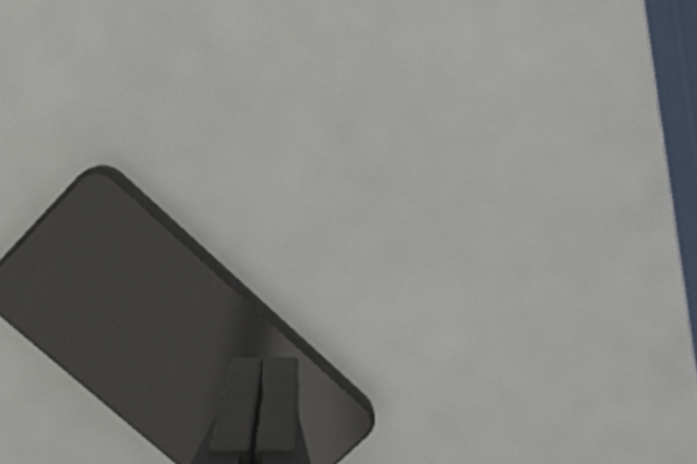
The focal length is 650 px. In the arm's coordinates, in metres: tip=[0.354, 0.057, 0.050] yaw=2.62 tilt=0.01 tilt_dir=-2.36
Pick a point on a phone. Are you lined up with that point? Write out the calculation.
Phone: at (157, 321)
Going straight down, the gripper lands at: (281, 261)
Error right in the picture ≈ -0.045 m
Error up in the picture ≈ -0.019 m
Picture right, in the arm's axes = (cos(yaw), sin(yaw)) = (cos(2.62), sin(2.62)) = (-0.867, 0.498)
Picture up, in the arm's axes = (-sin(yaw), cos(yaw)) = (-0.498, -0.867)
Move = error right × picture right + error up × picture up = -0.045 × (-0.867, 0.498) + (-0.019) × (-0.498, -0.867) = (0.048, -0.006) m
New position = tip + move = (0.354, 0.057) + (0.048, -0.006) = (0.402, 0.051) m
Length of the move = √(0.048² + (-0.006)²) = 0.048 m
Lined up (within 0.02 m)? 0.048 ≥ 0.02, so no
